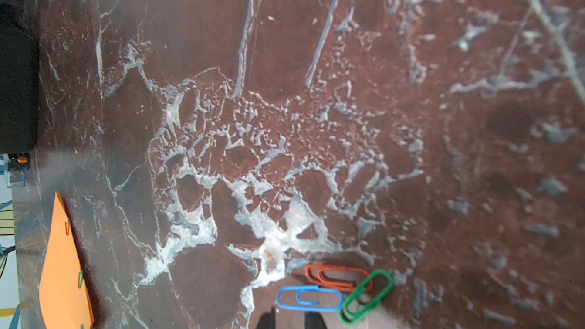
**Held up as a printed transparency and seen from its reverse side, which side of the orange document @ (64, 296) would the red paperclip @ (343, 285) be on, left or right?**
Left.

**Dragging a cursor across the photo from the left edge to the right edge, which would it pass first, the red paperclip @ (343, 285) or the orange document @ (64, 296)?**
The orange document.

